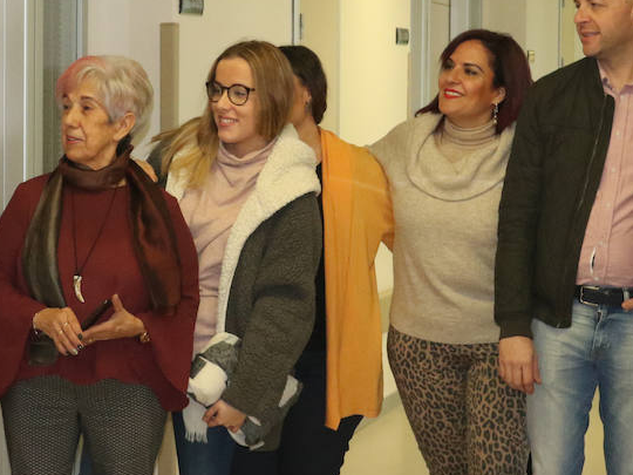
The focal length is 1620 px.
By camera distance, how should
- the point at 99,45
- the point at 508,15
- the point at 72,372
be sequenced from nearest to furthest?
the point at 72,372 < the point at 99,45 < the point at 508,15

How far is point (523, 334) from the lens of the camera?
3903 mm

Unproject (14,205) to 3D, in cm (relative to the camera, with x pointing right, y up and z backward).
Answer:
(-72, 8, -381)

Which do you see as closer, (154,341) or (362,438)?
(154,341)

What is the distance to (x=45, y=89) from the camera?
5125mm

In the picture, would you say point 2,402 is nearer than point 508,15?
Yes

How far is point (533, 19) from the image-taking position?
12381mm

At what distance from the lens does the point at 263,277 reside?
393 cm

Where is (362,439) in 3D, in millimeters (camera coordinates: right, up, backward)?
(207, -915, -7402)

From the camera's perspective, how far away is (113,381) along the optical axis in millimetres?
3758

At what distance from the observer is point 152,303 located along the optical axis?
3.73 meters

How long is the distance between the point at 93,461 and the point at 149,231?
1.86ft

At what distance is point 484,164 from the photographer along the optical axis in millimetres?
4114

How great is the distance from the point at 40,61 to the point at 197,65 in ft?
2.64

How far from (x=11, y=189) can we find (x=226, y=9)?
1364 mm

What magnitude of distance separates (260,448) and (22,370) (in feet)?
2.18

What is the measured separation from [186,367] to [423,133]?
3.03 feet

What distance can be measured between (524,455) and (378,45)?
15.1ft

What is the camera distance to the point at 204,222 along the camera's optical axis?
13.2 feet

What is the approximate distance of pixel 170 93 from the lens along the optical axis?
541 centimetres

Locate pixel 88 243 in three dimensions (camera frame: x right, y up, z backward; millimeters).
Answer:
(-535, -14, -3772)

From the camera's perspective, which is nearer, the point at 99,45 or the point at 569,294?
the point at 569,294

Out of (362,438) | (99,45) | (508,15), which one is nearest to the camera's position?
(99,45)
